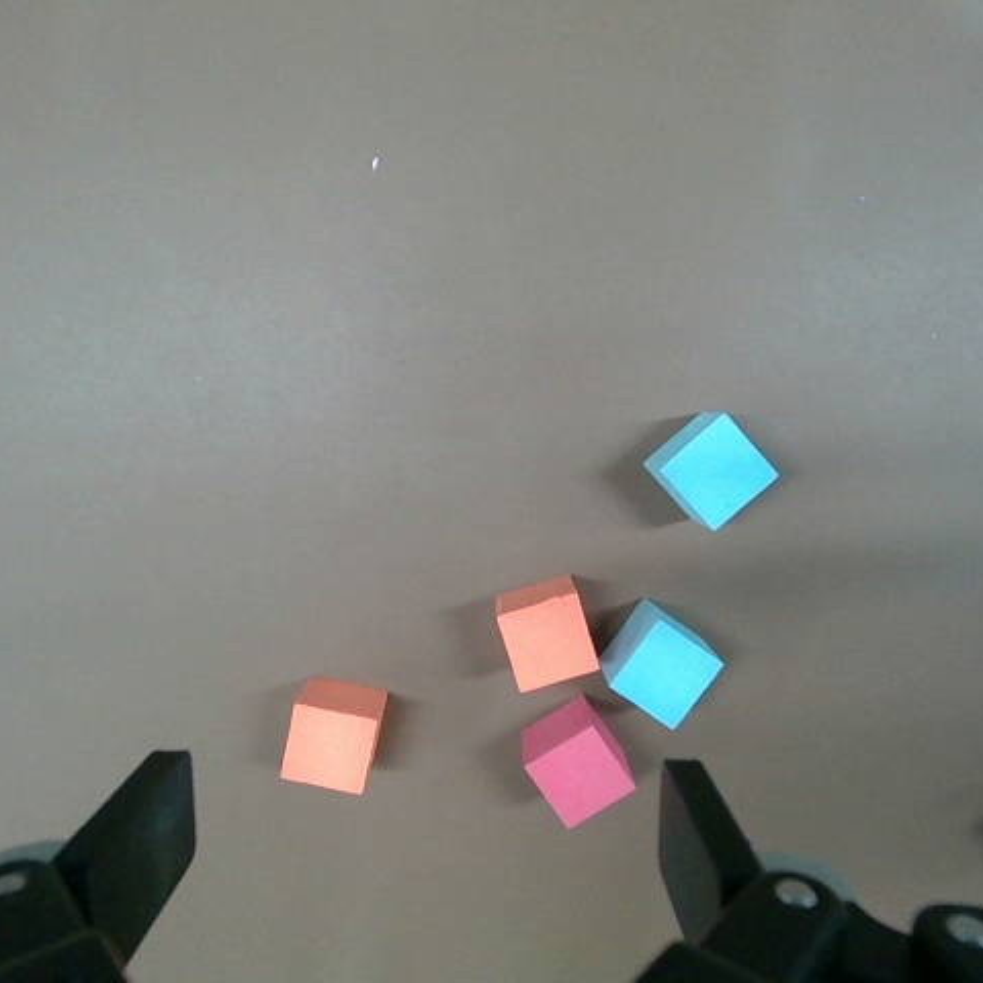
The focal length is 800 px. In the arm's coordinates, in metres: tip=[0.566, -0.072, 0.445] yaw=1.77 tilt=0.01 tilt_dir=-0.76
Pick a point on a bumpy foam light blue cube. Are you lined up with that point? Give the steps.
Bumpy foam light blue cube: pixel (709, 465)
Spot straight below the gripper: (471, 525)
Gap right in the image: about 0.166 m
Gap up in the image: about 0.045 m
Image right, in the arm's axes = (cos(yaw), sin(yaw)) = (cos(1.77), sin(1.77)) = (-0.198, 0.980)
Image up, in the arm's axes = (-sin(yaw), cos(yaw)) = (-0.980, -0.198)
Move = gap right * image right + gap up * image up = 0.166 * (-0.198, 0.980) + 0.045 * (-0.980, -0.198) = (-0.077, 0.154) m
Goal = tip + move = (0.566, -0.072) + (-0.077, 0.154) = (0.489, 0.082) m
Distance to move = sqrt((-0.077)^2 + 0.154^2) = 0.172 m
Lined up (within 0.02 m)? 0.172 >= 0.02, so no
